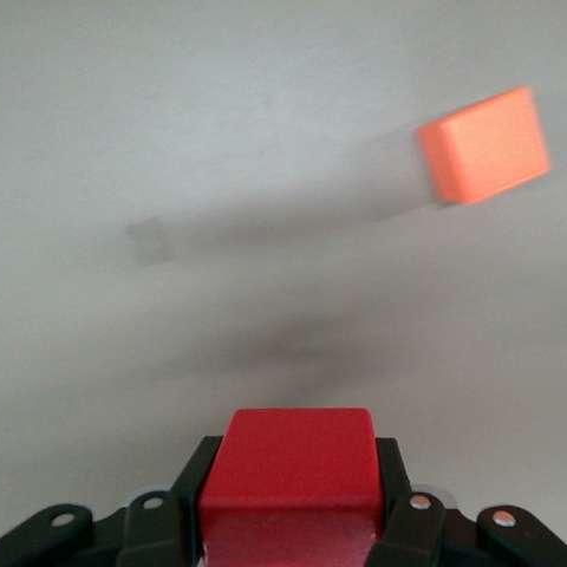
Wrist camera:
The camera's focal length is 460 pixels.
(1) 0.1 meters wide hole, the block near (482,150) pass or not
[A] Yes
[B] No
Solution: A
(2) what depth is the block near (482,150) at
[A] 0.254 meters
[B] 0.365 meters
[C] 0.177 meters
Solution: A
